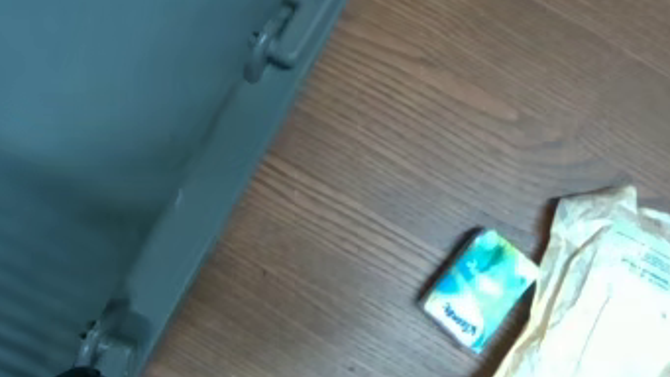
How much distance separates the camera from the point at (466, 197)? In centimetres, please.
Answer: 46.7 centimetres
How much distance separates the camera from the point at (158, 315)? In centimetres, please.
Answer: 18.6 centimetres
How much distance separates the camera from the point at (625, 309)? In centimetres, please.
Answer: 42.0 centimetres
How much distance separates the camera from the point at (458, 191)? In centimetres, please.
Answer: 46.8 centimetres
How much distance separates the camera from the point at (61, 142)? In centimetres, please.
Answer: 44.2 centimetres
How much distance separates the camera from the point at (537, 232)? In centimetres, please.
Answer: 46.4 centimetres
